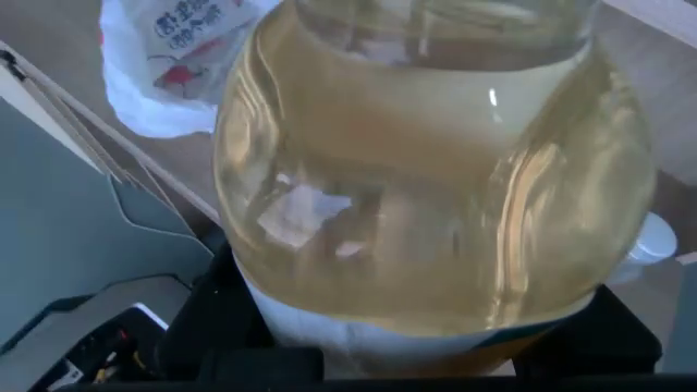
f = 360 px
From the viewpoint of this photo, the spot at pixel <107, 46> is 0.416m away.
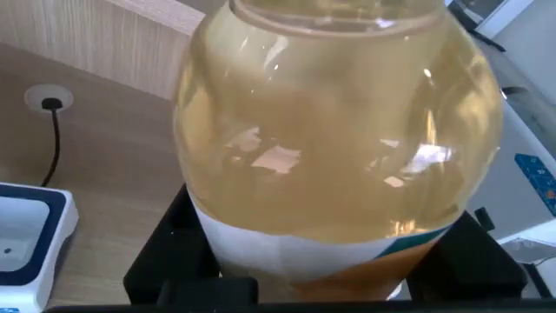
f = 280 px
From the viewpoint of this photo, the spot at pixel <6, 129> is 0.370m away.
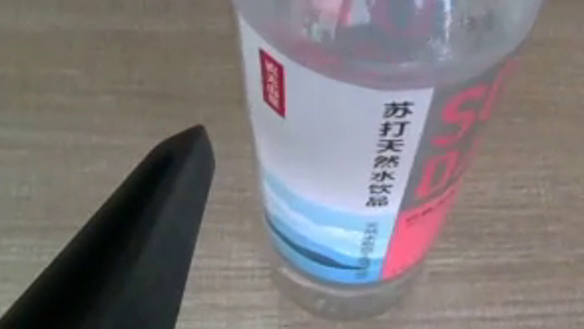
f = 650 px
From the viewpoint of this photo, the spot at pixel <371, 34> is 0.101m away.
